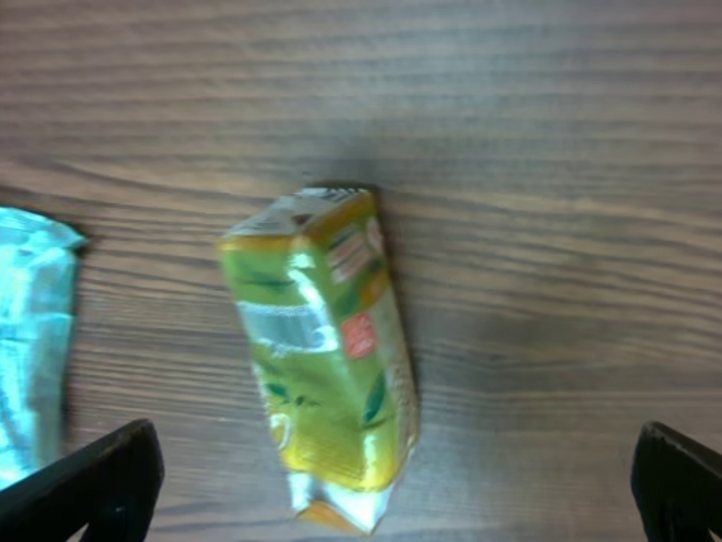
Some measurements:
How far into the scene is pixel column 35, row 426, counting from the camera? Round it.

22 cm

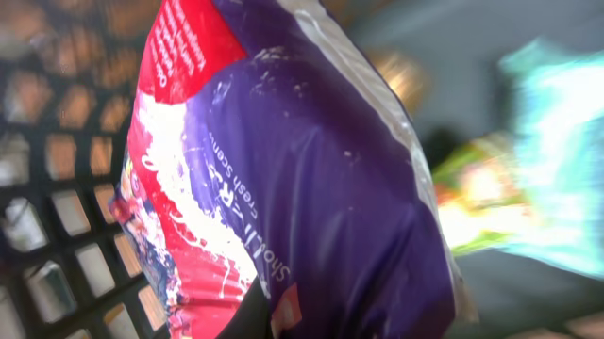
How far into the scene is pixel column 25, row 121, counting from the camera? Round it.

14 cm

